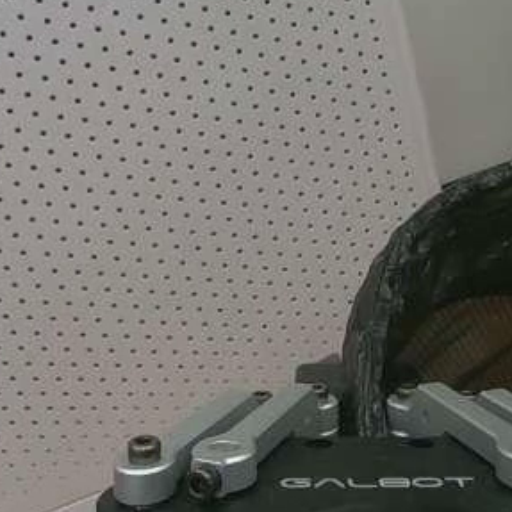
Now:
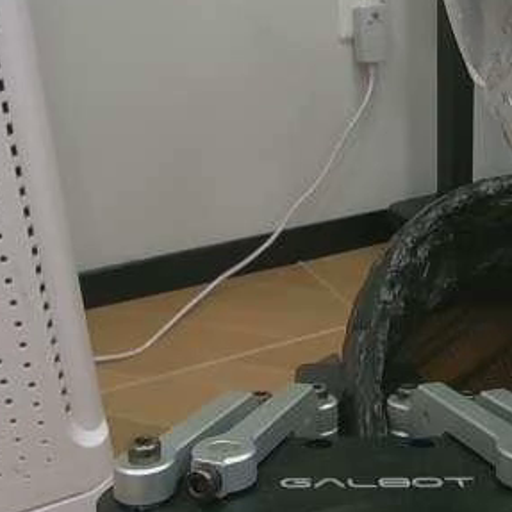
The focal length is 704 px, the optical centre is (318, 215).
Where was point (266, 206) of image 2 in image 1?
[501, 140]
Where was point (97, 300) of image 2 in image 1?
hidden
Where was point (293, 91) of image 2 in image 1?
out of view
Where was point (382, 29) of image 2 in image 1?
out of view
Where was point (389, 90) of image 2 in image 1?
out of view
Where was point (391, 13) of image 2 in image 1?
out of view
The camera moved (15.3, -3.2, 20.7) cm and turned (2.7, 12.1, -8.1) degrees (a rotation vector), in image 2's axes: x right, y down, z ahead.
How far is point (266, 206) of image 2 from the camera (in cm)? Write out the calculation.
Same point in image 1: (501, 140)
Lens distortion: small
Without the rotation = (501, 140) rotated by (-2.7, -12.1, 8.1) degrees = (355, 191)
Disparity in x = 355 - 266 = 89 px
Pixels from centre = 355 - 318 = 37 px
Depth = (focal length · move right - pixels from centre · move ahead) / disparity = (704 · 15.3 - 37 · 20.7) / 89 = (10771.2 - 765.9) / 89 = 10005.3 / 89 = 112.4 cm
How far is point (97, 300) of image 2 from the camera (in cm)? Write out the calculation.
Same point in image 1: hidden, so can't triangulate
Estimated depth ≈ 104.1 cm
